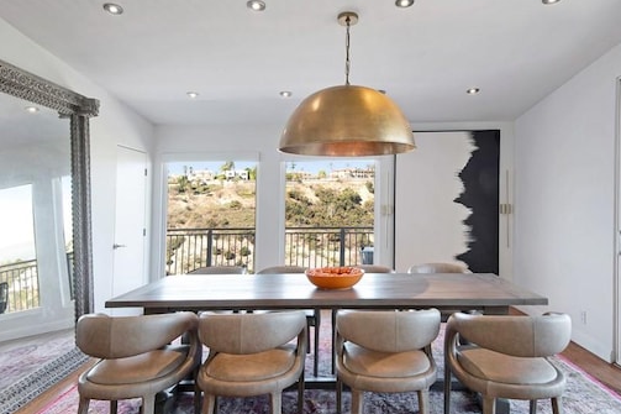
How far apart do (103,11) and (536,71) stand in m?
3.62

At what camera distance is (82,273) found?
3285mm

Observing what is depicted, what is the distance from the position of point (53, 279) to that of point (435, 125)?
4593mm

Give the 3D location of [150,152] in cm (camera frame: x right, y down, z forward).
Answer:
(-218, -75, 505)

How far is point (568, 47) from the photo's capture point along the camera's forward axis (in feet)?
9.07

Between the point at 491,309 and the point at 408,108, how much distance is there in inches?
113

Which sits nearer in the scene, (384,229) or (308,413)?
(308,413)

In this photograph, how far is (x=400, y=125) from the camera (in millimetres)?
2011

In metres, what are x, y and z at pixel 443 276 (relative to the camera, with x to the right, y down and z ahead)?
(1.06, 0.54, 2.75)

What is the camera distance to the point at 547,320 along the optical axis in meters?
1.64

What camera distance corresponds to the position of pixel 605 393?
241cm

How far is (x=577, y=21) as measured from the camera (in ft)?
7.80

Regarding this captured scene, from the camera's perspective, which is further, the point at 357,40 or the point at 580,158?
the point at 580,158

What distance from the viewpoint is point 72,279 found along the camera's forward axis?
10.5 feet

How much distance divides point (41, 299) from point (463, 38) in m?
3.78

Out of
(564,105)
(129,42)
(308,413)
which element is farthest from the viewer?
(564,105)

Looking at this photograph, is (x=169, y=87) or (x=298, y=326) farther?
(x=169, y=87)

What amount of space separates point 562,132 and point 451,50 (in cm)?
177

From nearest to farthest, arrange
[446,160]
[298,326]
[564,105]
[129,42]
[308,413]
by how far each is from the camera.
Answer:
1. [298,326]
2. [308,413]
3. [129,42]
4. [564,105]
5. [446,160]

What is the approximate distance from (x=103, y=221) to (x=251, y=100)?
2.04 metres

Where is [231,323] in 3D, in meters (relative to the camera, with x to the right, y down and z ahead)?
(-0.38, 0.56, 1.77)

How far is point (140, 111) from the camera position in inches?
182

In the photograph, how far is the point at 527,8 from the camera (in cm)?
221
